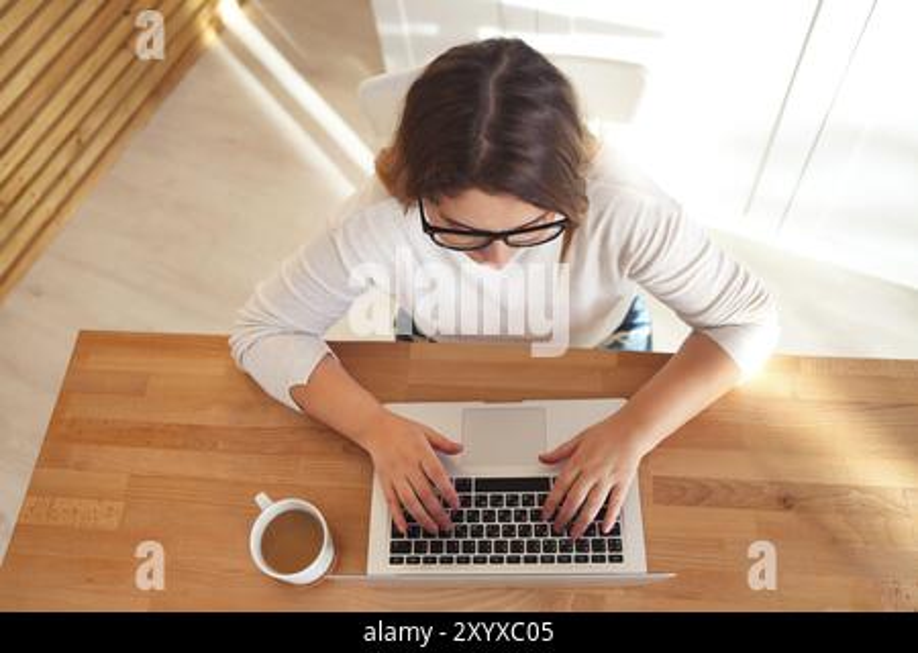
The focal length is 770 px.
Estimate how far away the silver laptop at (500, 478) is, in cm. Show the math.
Endpoints: (366, 575), (672, 575)
Actual span ≈ 36.3 cm
Span in the image = 672 − 366 = 306 px
Distance = focal length × actual span ÷ span in the image = 770 × 36.3 ÷ 306 = 91.3 cm
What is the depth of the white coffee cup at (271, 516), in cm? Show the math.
Endpoints: (291, 497), (291, 585)
Actual span ≈ 10.2 cm
Span in the image = 585 − 497 = 88 px
Distance = focal length × actual span ÷ span in the image = 770 × 10.2 ÷ 88 = 89.2 cm
